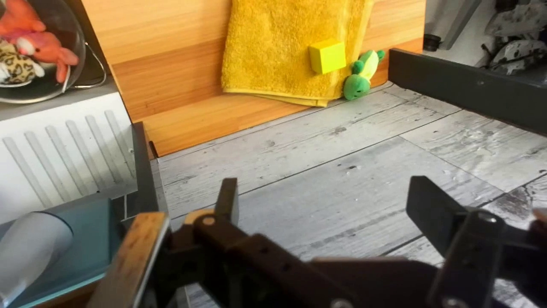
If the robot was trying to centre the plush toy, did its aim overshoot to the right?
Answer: no
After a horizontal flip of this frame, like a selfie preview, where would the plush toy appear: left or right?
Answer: left
